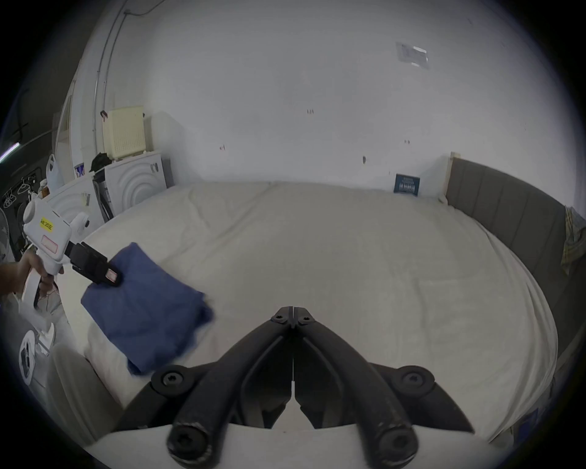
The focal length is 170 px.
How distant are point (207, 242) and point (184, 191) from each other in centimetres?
76.8

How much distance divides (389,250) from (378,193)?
60.7 cm

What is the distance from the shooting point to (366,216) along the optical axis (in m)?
0.607

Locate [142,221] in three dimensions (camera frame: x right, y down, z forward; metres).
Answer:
(-0.695, -0.062, 0.609)

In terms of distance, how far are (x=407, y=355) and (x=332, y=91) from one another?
120.3cm

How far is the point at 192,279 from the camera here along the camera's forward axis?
0.336m

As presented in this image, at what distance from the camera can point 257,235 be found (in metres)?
0.492

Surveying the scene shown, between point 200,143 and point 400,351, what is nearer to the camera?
point 400,351

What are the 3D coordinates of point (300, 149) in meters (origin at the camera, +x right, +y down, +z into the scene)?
(0.049, -0.537, 1.018)

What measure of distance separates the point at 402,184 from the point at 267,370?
1.212 meters

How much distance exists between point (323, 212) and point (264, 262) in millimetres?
330

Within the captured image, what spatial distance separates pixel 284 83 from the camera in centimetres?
81.9

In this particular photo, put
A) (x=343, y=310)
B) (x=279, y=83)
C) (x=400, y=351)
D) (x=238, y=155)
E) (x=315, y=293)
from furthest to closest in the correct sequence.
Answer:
1. (x=238, y=155)
2. (x=279, y=83)
3. (x=315, y=293)
4. (x=343, y=310)
5. (x=400, y=351)

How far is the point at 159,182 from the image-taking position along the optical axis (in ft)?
3.792

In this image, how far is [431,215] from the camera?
60.5 centimetres

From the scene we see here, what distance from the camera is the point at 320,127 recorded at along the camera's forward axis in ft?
3.034

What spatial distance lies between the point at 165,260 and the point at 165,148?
4.827ft

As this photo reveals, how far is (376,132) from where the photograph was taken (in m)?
0.857

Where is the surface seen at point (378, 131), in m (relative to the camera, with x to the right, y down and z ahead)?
(0.513, -0.623, 0.849)

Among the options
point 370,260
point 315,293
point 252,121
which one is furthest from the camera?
point 252,121

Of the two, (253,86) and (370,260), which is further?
(253,86)

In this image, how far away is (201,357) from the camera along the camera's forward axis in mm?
198
